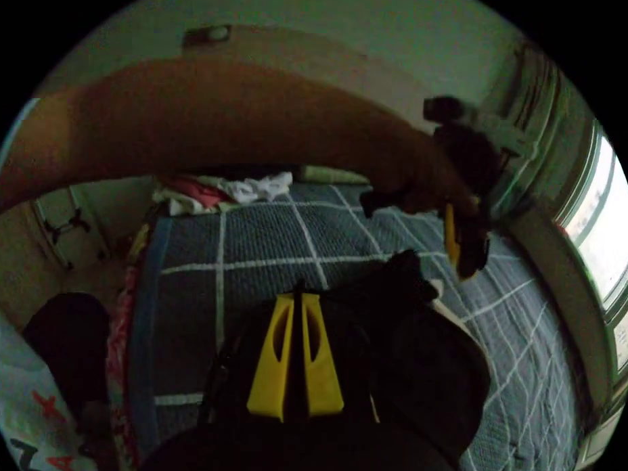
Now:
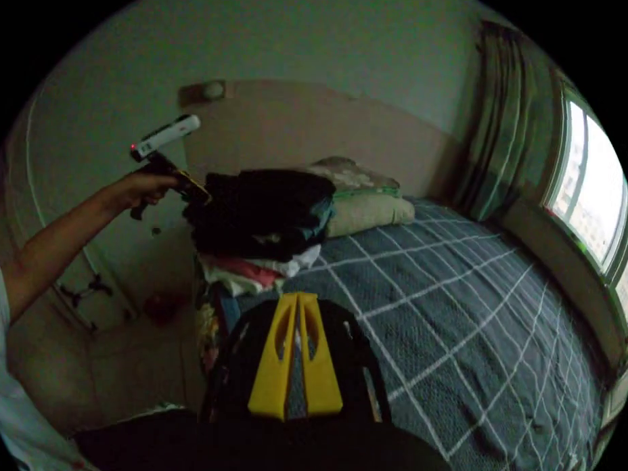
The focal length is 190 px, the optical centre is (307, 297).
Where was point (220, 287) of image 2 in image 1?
[163, 207]
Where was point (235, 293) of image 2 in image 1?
[173, 211]
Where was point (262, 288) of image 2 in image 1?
[203, 208]
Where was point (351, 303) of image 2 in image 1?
[308, 244]
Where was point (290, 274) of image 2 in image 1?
[239, 198]
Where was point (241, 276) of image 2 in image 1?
[185, 195]
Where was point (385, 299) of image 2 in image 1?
[354, 249]
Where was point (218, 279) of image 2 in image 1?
[164, 200]
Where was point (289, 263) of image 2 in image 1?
[238, 183]
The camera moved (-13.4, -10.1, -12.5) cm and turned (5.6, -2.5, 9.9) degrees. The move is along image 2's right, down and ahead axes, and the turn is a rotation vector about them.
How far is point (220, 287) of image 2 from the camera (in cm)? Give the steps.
In image 1: (163, 207)
Lens distortion: too large to triangulate
Depth by eye ≈ 55.8 cm
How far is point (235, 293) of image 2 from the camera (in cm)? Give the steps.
In image 1: (173, 211)
Lens distortion: too large to triangulate
Depth by eye ≈ 53.5 cm
